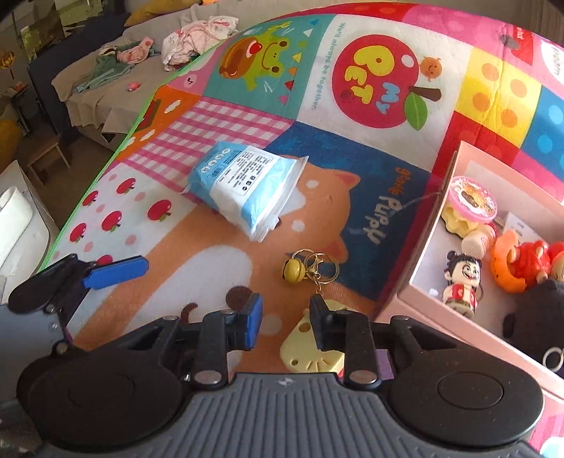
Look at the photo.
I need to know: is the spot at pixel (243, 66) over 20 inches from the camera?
No.
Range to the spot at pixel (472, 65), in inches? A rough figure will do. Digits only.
8
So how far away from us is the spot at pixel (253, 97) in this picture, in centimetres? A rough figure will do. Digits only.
37
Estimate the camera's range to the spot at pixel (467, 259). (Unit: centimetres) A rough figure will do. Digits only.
17
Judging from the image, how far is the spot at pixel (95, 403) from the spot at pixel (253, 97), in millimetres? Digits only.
422
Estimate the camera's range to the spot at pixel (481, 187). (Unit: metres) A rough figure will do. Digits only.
0.20
